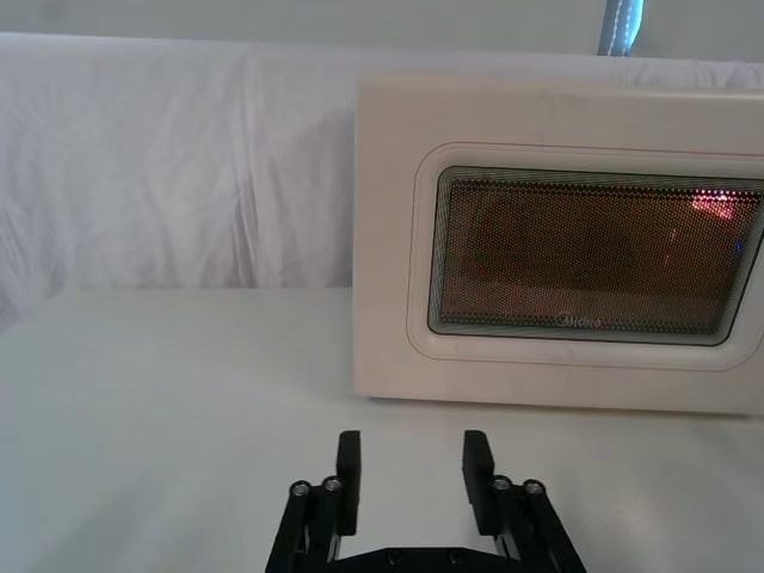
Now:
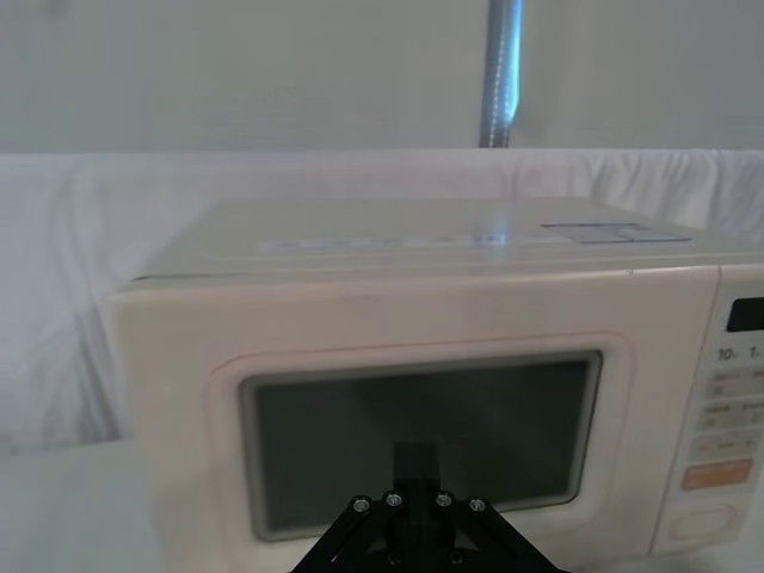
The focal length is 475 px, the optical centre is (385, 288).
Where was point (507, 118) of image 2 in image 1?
[627, 42]
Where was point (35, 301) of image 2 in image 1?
[207, 167]
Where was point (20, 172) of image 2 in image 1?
[207, 53]
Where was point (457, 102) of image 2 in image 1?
[578, 24]
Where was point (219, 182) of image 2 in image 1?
[362, 71]
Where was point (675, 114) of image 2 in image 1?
out of view
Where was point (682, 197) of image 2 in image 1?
out of view
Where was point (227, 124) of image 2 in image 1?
[358, 40]
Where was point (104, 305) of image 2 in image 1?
[259, 175]
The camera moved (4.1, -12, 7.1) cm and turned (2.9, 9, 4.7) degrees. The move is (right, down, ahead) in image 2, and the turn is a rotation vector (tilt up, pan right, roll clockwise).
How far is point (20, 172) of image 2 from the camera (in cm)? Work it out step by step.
Same point in image 1: (207, 53)
Lens distortion: small
Corrected for the turn = (207, 53) rotated by (-2.9, -9, -4.7) degrees = (102, 84)
Shift in y = 84 - 172 = -88 px
Pixels from centre = 84 - 288 = -204 px
Depth = (focal length × move down - pixels from centre × move ahead) / shift = (475 × (-12) - (-204) × 7.1) / (-88) = (-5700 - (-1448.4)) / (-88) = -4251.6 / (-88) = 48.3 cm
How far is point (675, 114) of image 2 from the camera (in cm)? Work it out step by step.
Same point in image 1: out of view, so can't triangulate
Depth by eye ≈ 93.0 cm
